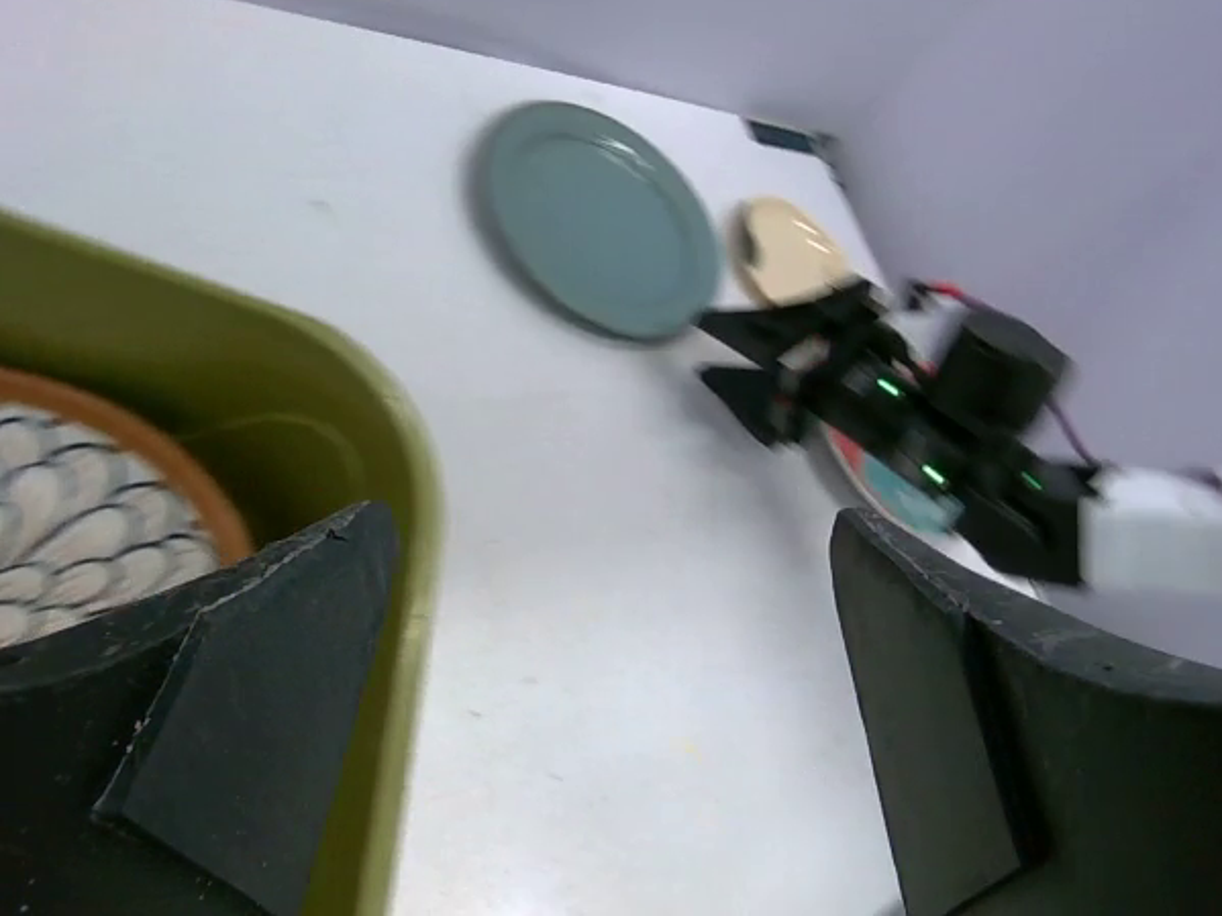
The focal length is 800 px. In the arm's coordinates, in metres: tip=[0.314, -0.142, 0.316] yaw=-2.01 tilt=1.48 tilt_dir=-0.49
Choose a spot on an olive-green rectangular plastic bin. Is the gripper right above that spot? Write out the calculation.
Olive-green rectangular plastic bin: pixel (288, 411)
Spot straight below the gripper: (380, 690)
Error right in the picture ≈ -0.045 m
Error up in the picture ≈ 0.108 m
Picture right, in the arm's axes = (cos(yaw), sin(yaw)) = (cos(-2.01), sin(-2.01)) = (-0.425, -0.905)
Picture up, in the arm's axes = (-sin(yaw), cos(yaw)) = (0.905, -0.425)
Move = error right × picture right + error up × picture up = -0.045 × (-0.425, -0.905) + 0.108 × (0.905, -0.425) = (0.117, -0.005) m
Target = tip + move = (0.314, -0.142) + (0.117, -0.005) = (0.431, -0.147) m
Length of the move = √(0.117² + (-0.005)²) = 0.117 m
Lined up (within 0.02 m)? 0.117 ≥ 0.02, so no
